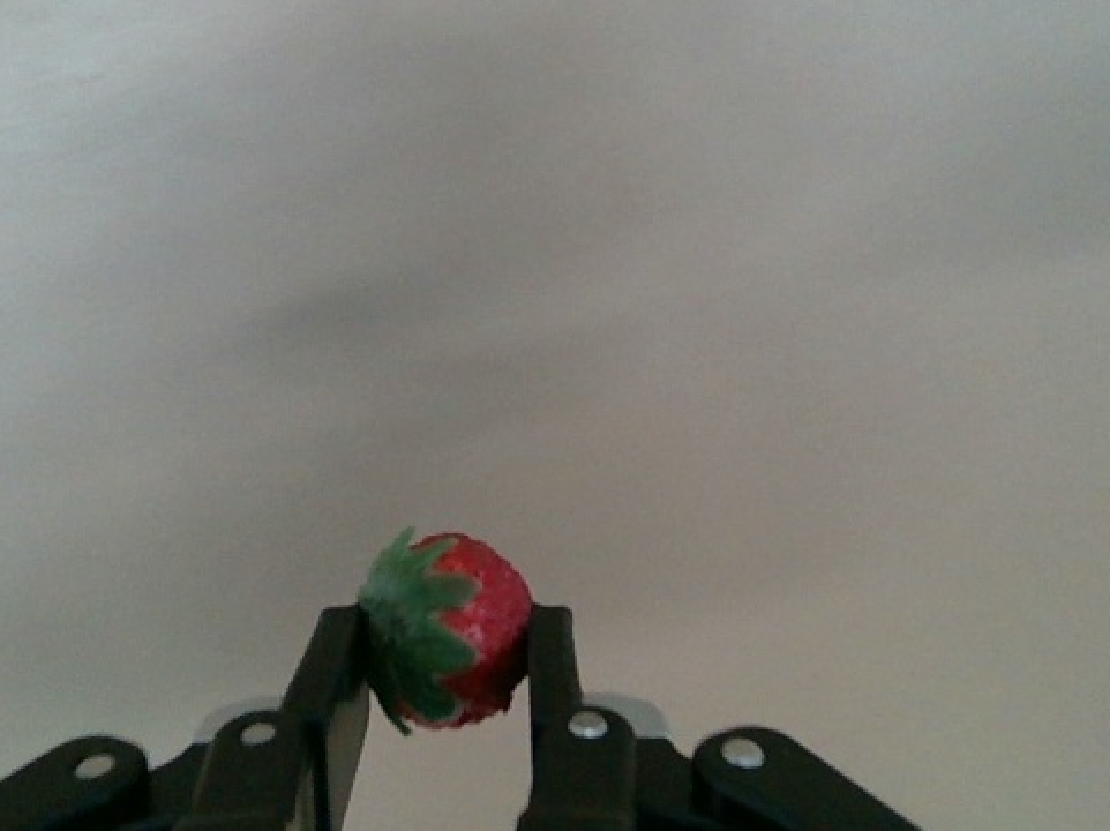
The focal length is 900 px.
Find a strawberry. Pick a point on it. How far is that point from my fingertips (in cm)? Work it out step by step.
Where the fingertips would meet: pixel (445, 652), depth ≈ 16.4 cm
Strawberry: pixel (446, 631), depth ≈ 14.9 cm
Forward = object depth - fingertip depth = 14.9 - 16.4 = -1.5 cm
Right of the fingertips ≈ 0.1 cm
Down from the fingertips ≈ -0.9 cm
Distance = √(forward² + right² + down²) = √((-1.5)² + 0.1² + (-0.9)²) = 1.8 cm
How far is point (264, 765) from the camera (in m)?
0.109
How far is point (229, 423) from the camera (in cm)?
35.7
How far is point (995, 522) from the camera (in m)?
0.327
